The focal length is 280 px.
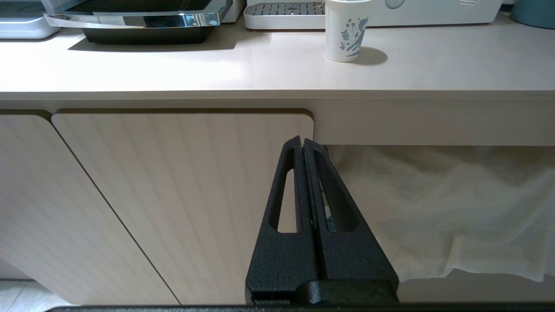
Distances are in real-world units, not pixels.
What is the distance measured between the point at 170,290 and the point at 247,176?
623mm

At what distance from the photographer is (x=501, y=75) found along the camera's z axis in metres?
0.410

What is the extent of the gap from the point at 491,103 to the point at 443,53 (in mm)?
124

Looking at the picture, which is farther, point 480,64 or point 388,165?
point 388,165

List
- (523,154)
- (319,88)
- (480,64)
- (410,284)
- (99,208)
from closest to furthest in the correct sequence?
(319,88) < (480,64) < (99,208) < (523,154) < (410,284)

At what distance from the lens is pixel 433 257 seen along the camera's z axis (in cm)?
73.1

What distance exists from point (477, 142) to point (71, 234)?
0.876 m

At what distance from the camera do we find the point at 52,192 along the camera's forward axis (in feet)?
1.850

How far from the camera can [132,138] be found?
453 millimetres

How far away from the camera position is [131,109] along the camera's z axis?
0.426 meters

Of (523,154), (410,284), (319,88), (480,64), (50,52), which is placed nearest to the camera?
(319,88)

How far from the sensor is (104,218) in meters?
0.619

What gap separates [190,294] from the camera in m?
0.900

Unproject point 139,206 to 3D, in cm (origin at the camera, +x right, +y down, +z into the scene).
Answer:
(-28.8, 9.9, 58.2)

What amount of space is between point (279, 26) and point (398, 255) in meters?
0.621

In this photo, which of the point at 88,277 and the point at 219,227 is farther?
the point at 88,277

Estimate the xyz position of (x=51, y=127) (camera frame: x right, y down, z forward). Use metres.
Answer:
(-0.362, -0.049, 0.446)

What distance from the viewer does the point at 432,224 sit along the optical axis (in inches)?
28.78

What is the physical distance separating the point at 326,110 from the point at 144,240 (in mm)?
545

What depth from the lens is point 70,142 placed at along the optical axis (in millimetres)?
467

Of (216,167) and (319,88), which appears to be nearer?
(319,88)

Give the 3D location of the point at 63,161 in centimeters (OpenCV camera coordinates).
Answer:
(-38.4, 0.6, 50.0)

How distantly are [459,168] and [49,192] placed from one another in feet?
2.976
